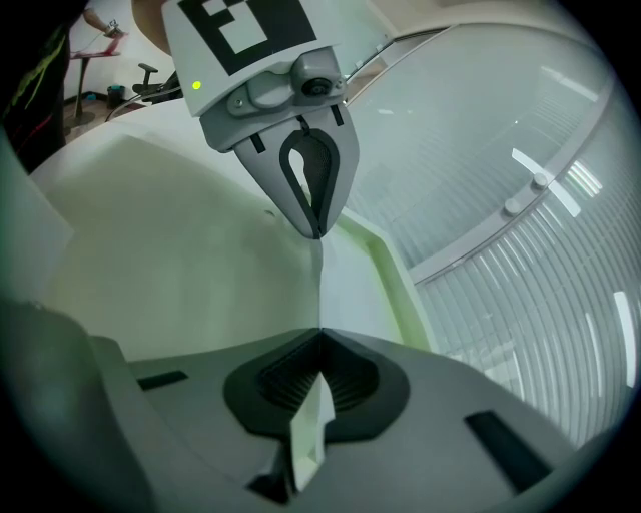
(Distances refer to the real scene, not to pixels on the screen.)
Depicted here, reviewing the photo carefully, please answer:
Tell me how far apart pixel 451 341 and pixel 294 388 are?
1.081 feet

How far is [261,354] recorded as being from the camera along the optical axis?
0.206 feet

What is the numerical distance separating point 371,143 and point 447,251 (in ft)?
1.84

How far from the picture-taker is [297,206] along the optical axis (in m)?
0.13

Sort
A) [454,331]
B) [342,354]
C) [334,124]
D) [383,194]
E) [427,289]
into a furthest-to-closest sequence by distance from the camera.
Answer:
[383,194] → [427,289] → [454,331] → [334,124] → [342,354]

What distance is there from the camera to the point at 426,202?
34.6 centimetres

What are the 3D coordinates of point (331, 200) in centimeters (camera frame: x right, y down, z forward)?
(0.9, -4.8, 13.4)

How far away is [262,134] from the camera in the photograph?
0.294ft

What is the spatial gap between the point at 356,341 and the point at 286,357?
1.59 inches

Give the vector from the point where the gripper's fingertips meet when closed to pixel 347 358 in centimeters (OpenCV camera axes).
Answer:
(2.2, 0.6, -3.2)

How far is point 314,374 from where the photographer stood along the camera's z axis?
0.10m

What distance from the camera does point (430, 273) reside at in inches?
11.20

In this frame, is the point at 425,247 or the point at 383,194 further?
the point at 383,194

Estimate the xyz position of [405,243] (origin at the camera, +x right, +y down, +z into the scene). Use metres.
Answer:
(0.217, -0.024, 0.361)

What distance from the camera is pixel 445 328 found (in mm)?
240

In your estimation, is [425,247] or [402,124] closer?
[425,247]

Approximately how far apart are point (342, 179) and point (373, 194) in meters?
0.41

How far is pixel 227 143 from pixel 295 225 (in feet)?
0.28

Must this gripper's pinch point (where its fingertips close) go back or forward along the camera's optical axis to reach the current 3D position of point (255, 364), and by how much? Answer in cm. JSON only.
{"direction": "back", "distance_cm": 5.2}

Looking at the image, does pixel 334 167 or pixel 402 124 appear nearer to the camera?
pixel 334 167

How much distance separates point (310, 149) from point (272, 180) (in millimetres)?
59

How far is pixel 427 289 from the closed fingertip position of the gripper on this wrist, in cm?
30.7

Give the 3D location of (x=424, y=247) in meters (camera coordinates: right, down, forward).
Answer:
(0.248, -0.012, 0.323)

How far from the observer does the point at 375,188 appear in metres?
0.48

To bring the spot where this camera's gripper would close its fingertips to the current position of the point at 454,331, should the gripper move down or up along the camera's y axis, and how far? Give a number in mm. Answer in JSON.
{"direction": "down", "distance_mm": 104}

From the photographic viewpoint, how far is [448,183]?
0.31 meters

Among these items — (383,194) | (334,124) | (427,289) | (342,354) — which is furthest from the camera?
(383,194)
